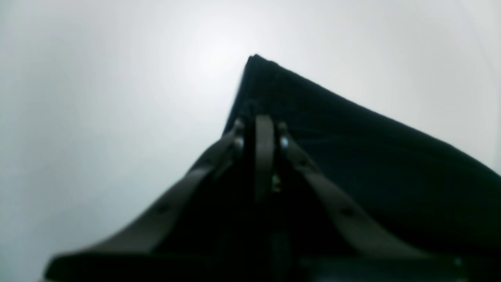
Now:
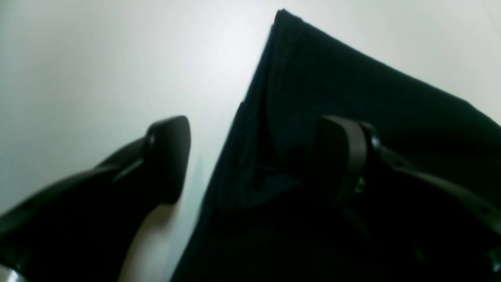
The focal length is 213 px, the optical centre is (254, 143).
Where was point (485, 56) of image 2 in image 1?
[464, 104]
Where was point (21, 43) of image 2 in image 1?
out of view
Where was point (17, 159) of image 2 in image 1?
out of view
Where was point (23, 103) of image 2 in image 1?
out of view
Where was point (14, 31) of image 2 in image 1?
out of view
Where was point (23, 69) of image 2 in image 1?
out of view
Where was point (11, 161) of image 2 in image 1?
out of view
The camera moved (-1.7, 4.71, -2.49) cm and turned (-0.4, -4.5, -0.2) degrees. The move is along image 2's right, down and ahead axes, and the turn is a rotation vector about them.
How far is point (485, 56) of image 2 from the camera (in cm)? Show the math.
Match in image 1: (464, 104)
Lens distortion: too large to triangulate
Estimated depth ≈ 19.6 cm
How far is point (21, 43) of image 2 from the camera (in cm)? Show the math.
Match in image 1: out of view, so can't triangulate
Estimated depth ≈ 12.7 cm
